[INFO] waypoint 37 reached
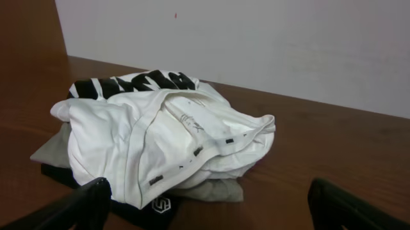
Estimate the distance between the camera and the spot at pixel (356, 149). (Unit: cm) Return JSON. {"estimate_cm": 42.6}
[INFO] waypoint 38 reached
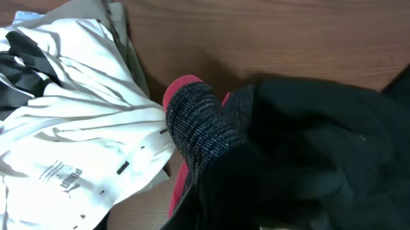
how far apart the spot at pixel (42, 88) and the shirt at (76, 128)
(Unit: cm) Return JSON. {"estimate_cm": 5.9}
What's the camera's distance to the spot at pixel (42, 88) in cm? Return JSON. {"estimate_cm": 20.2}
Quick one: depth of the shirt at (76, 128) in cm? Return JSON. {"estimate_cm": 18.8}
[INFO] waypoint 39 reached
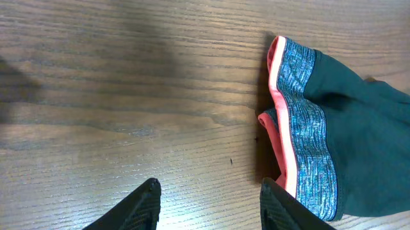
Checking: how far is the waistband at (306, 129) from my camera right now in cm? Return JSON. {"estimate_cm": 19.5}
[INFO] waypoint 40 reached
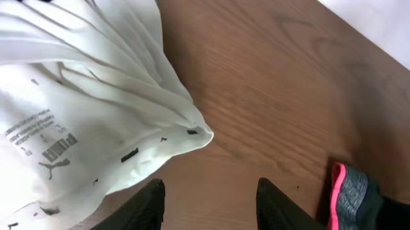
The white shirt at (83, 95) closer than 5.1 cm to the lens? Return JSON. {"estimate": false}
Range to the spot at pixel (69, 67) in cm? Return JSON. {"estimate_cm": 11.3}
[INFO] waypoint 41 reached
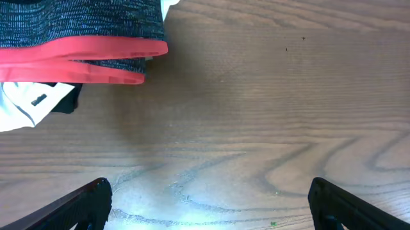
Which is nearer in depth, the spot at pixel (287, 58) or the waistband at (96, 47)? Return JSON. {"estimate": "waistband at (96, 47)"}
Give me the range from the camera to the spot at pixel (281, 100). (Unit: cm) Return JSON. {"estimate_cm": 29.9}
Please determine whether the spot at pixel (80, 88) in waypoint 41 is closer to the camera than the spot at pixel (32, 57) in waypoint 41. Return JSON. {"estimate": false}
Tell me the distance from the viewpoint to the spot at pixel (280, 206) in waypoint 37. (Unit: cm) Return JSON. {"estimate_cm": 28.7}
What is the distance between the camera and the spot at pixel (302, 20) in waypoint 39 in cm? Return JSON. {"estimate_cm": 27.4}
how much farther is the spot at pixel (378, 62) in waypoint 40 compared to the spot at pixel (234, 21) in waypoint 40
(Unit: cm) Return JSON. {"estimate_cm": 17.5}
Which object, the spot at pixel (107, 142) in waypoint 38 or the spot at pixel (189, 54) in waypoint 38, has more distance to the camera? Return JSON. {"estimate": "spot at pixel (189, 54) in waypoint 38"}
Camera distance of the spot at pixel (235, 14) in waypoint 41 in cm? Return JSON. {"estimate_cm": 29.8}
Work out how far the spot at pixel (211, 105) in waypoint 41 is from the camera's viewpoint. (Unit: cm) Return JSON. {"estimate_cm": 27.4}
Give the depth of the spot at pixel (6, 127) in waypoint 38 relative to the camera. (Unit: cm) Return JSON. {"estimate_cm": 17.8}
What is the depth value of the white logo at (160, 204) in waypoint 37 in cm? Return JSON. {"estimate_cm": 23.9}
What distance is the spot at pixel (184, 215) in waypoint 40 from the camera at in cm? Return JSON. {"estimate_cm": 23.9}
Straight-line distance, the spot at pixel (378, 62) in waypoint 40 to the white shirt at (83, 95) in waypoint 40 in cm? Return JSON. {"estimate_cm": 61.8}
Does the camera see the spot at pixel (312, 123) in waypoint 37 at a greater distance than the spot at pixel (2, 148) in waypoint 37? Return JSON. {"estimate": true}
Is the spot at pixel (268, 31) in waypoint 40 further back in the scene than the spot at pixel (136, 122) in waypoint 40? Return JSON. {"estimate": true}
